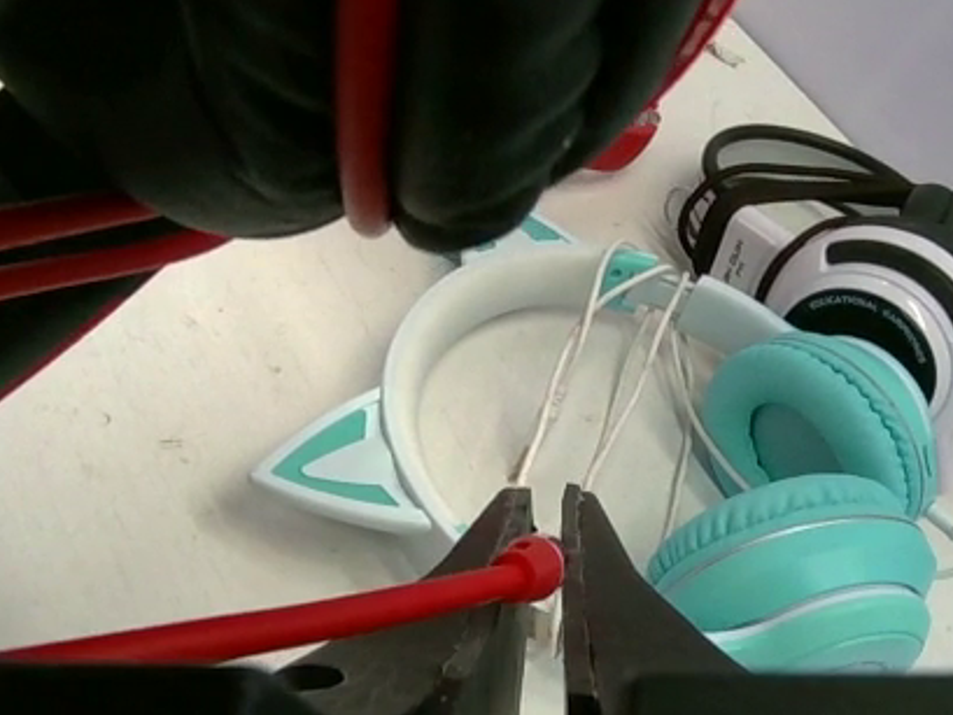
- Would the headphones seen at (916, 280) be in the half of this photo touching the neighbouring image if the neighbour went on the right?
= yes
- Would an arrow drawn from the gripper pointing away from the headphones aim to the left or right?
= left
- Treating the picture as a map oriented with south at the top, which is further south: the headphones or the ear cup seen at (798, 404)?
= the headphones
